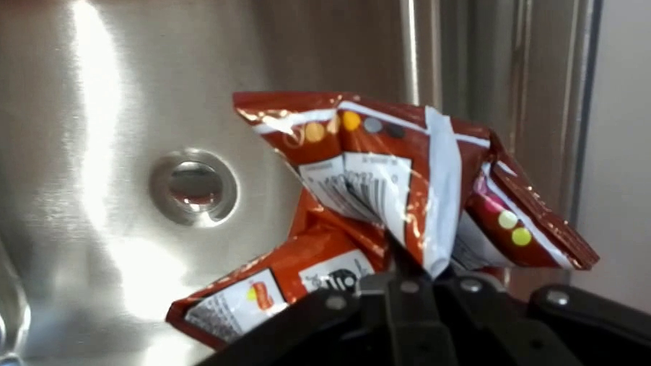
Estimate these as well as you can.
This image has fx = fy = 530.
Which image half, left or right, should the arm drop a lid in so it shares a side with the drain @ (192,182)?
=> left
Suppose the drain stays put and the packet @ (407,170) is blown toward it. Would the packet @ (407,170) drift to the right in the photo?
=> no
If the packet @ (407,170) is ranked as more distant from the camera than the drain, is that ranking wrong or correct?
=> wrong
Would it be a mistake to say the packet @ (407,170) is farther from the camera than the drain?
=> yes
